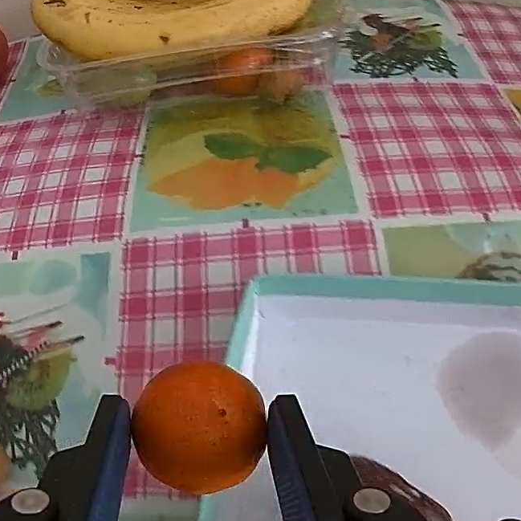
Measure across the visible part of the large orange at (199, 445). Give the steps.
Real size ~ 3.2 cm
Endpoints: (199, 361), (199, 494)
Size in pixels = 494 - 361 = 133 px
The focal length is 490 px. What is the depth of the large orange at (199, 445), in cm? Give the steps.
Depth = focal length * real size / size in pixels = 490 * 3.2 / 133 = 11.8 cm
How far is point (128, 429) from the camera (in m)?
0.108
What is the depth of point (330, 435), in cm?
18.0
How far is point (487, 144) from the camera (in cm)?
23.8
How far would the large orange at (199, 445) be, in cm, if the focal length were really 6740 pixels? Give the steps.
Depth = focal length * real size / size in pixels = 6740 * 3.2 / 133 = 162.2 cm
